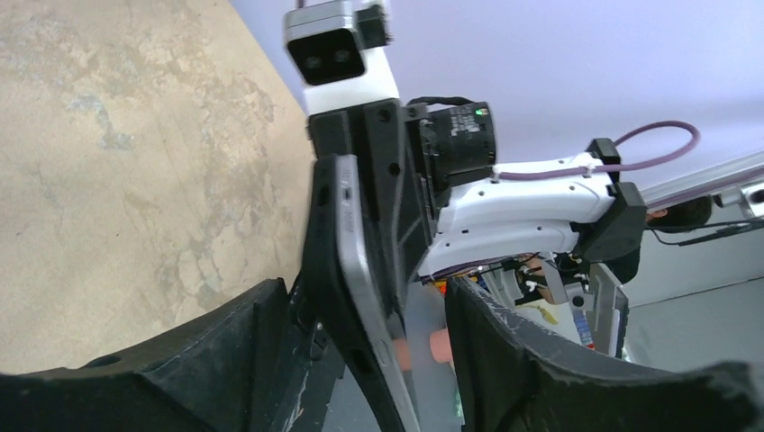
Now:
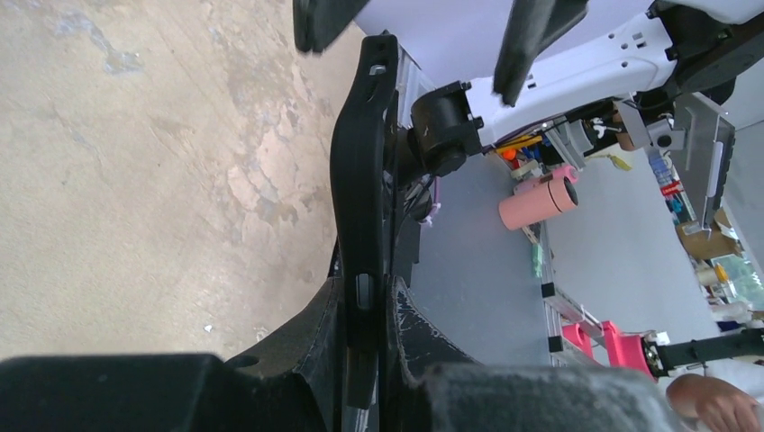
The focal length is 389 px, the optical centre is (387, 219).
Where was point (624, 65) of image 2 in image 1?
[539, 228]
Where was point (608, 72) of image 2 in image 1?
[527, 232]
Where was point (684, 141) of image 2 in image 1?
[594, 304]
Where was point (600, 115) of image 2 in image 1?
[529, 269]
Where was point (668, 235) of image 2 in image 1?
hidden
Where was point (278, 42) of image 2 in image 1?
[259, 152]
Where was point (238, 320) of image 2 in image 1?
hidden
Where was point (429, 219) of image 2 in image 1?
hidden
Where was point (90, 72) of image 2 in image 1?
[84, 143]
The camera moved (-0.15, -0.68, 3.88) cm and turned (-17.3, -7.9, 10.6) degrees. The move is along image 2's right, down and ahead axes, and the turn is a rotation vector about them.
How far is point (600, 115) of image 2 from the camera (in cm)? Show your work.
Same point in image 1: (529, 269)
Lens distortion: small
Without the rotation = (529, 269) rotated by (17.3, 7.9, -10.6) degrees = (593, 116)
Shift in x = 593 - 600 = -7 px, too small to triangulate
Depth ≈ 130.6 cm
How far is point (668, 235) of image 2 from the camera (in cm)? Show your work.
Same point in image 1: hidden, so can't triangulate
Depth ≈ 229.4 cm
